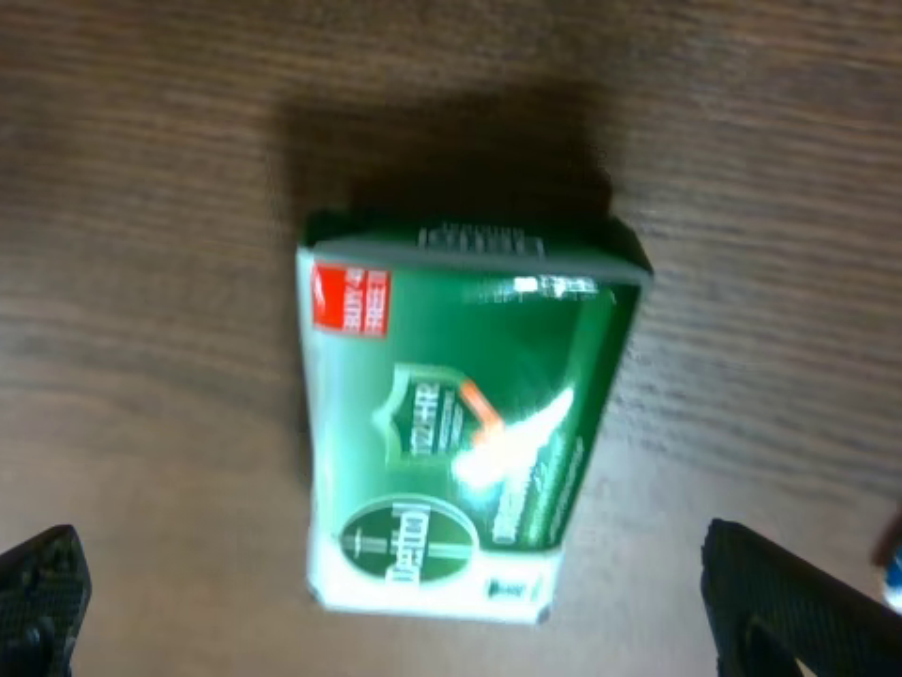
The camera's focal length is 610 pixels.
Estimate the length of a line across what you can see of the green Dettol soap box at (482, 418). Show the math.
Physical size ≈ 5.0 cm
Edge pixels: (311, 413), (599, 422)
Size in the image = √((599 - 311)² + (422 - 413)²) = 288 px
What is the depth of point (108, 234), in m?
0.123
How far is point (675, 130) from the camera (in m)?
0.106
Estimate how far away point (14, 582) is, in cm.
7.7
